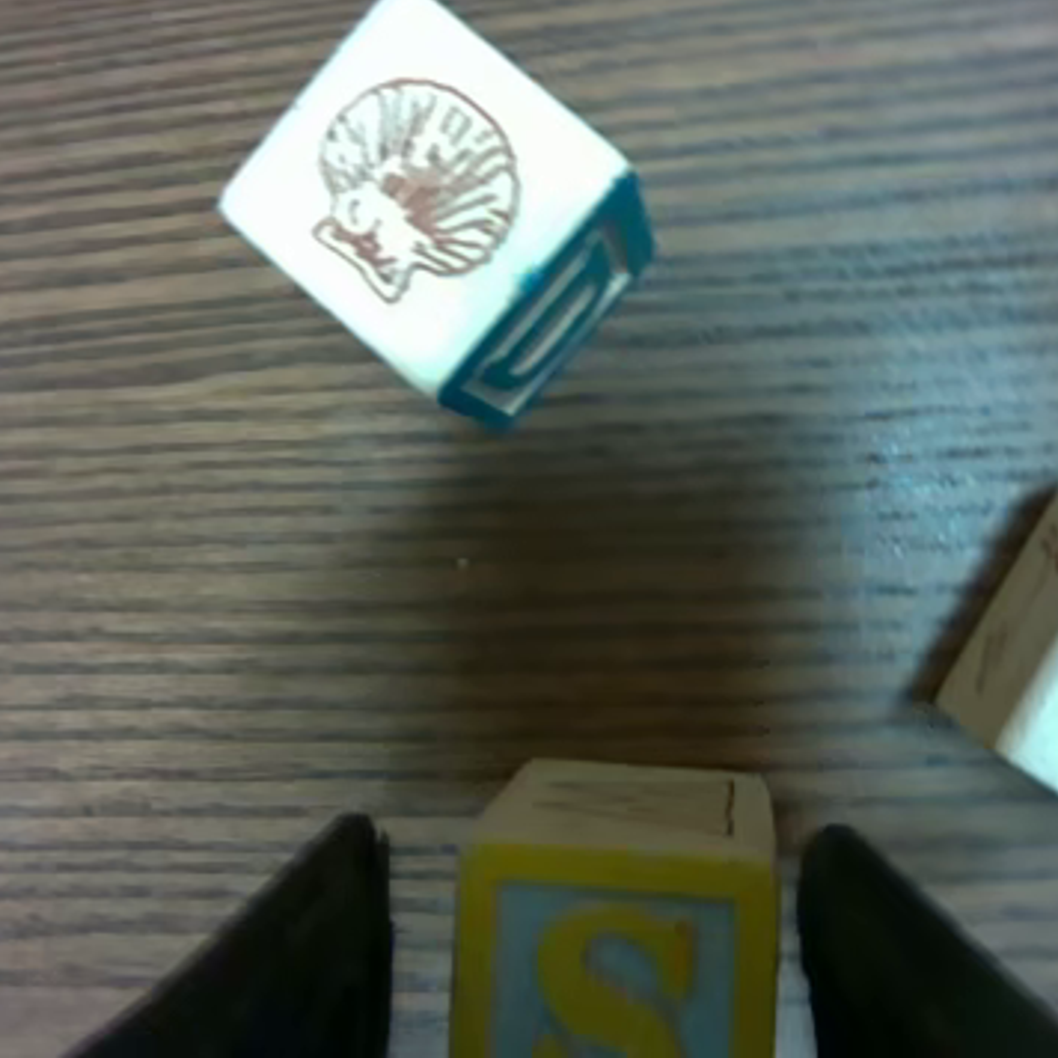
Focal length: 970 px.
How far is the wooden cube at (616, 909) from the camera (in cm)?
8.2
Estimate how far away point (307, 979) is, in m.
0.07
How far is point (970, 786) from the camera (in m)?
0.12
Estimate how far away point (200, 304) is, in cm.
13.0
